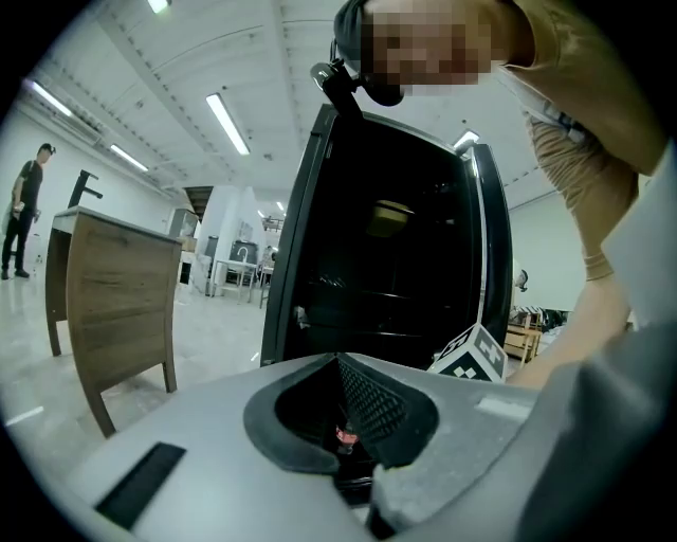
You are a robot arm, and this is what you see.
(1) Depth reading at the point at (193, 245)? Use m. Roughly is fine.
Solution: 3.2 m
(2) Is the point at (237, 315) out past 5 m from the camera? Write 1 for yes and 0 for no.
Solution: 0
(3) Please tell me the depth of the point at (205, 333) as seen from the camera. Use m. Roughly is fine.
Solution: 1.3 m
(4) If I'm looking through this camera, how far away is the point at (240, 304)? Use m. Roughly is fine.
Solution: 2.9 m
